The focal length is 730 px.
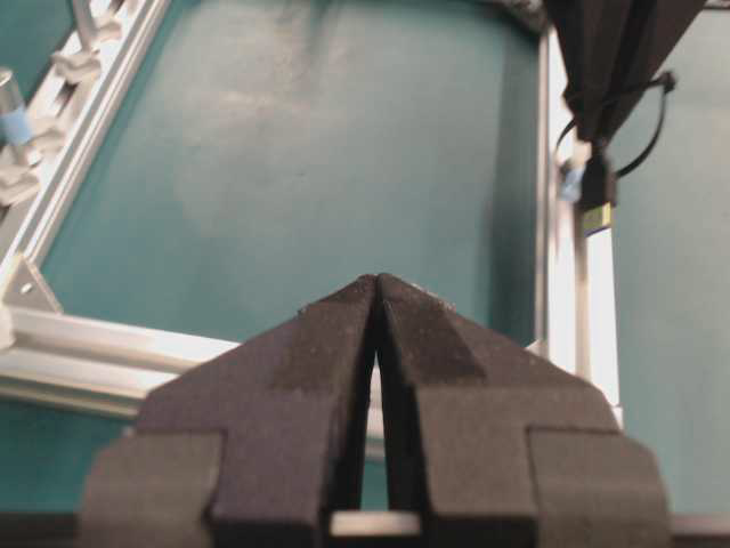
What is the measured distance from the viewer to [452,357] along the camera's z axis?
9.1cm

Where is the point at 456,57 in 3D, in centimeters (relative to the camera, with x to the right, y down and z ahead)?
(6.6, -13.4, 46.0)

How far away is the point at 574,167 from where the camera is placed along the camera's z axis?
36.4cm

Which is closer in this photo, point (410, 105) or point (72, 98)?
point (72, 98)

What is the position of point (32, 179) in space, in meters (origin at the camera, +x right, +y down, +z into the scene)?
(-0.150, -0.042, 0.338)

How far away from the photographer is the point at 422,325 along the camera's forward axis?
108mm

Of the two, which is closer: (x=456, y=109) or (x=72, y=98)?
(x=72, y=98)

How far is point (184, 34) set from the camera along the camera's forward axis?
1.486 feet

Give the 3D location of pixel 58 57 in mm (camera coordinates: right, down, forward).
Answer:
(-156, -112, 383)

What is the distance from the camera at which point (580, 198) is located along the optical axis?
1.123 ft

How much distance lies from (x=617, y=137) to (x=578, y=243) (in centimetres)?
11.3

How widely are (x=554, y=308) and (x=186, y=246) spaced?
18.0cm

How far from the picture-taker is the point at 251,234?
14.55 inches

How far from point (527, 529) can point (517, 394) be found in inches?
0.68

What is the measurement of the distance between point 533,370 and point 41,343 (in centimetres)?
26.3

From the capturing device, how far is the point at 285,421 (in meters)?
0.075

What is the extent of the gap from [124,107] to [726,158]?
35.3 centimetres

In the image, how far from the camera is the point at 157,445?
71mm

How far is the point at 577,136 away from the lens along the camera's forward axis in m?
0.349

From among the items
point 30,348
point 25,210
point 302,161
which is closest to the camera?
point 30,348

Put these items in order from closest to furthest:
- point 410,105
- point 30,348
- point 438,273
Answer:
point 30,348 < point 438,273 < point 410,105

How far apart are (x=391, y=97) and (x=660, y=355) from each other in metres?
0.210

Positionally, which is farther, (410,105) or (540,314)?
(410,105)
